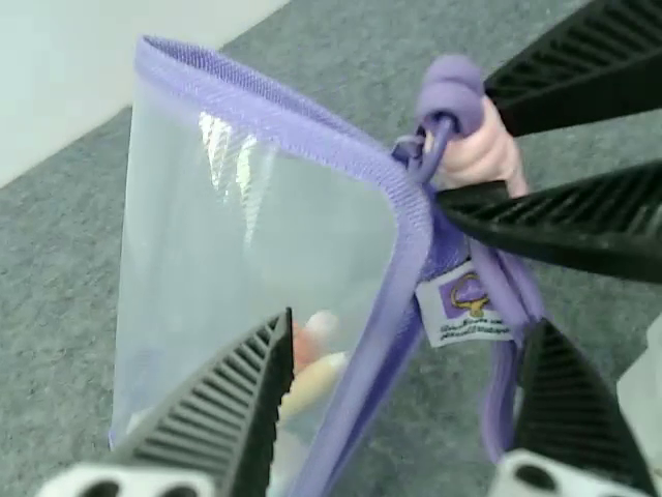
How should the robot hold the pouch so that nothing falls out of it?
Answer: Keep its open end facing up and grip it gently by the edge.
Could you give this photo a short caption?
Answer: Robot grippers handling a see-through zip pouch
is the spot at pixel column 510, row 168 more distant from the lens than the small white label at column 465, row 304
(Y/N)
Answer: N.
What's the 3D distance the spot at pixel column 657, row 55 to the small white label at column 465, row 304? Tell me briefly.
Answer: About 0.070 m, straight-line.
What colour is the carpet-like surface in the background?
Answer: Grey
